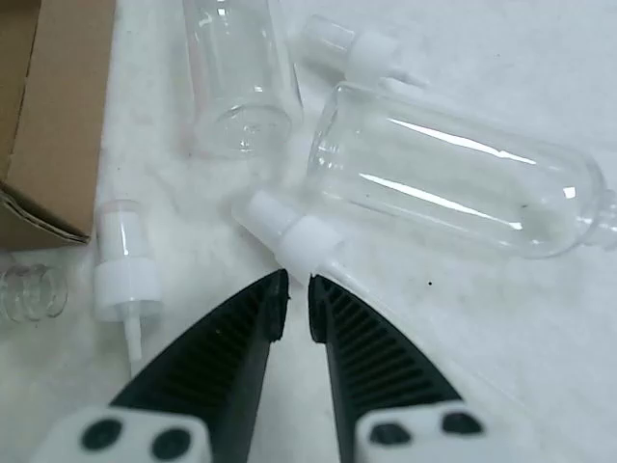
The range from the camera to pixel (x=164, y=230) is 183mm.
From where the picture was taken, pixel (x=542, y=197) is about 185mm away.
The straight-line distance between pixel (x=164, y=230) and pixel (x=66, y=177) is 41mm.
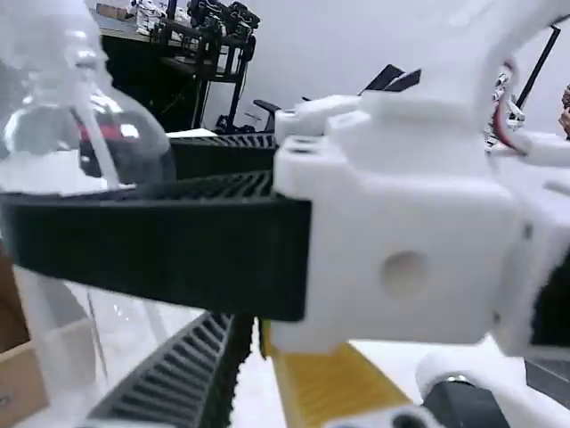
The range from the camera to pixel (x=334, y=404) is 86mm.
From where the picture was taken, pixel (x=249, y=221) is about 77mm away.
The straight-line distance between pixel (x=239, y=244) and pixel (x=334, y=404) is 40mm.
